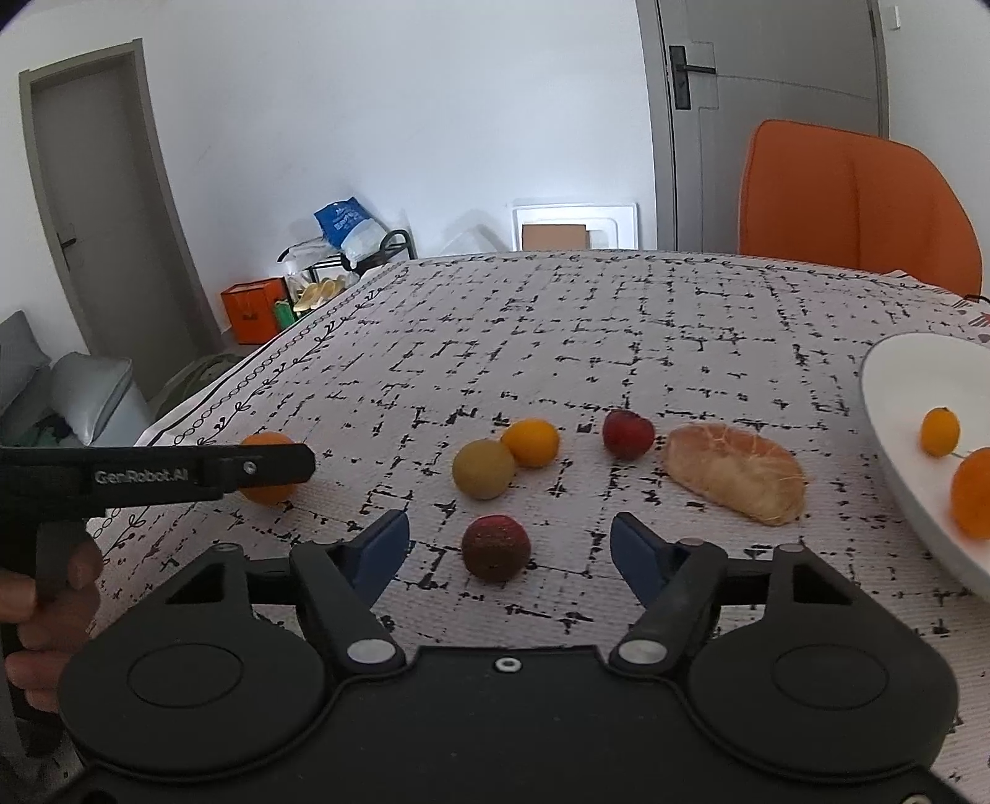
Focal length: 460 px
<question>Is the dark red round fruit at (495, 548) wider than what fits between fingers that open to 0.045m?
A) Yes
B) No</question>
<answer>B</answer>
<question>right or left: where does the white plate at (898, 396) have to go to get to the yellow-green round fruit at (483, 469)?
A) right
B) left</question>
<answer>B</answer>
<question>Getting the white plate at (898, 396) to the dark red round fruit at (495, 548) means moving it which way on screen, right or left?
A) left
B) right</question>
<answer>A</answer>
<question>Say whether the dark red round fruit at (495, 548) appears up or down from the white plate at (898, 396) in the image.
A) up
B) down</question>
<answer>B</answer>
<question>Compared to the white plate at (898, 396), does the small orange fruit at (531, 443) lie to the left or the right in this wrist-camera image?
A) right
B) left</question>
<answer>B</answer>
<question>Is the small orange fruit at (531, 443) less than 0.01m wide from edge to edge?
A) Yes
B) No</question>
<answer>B</answer>
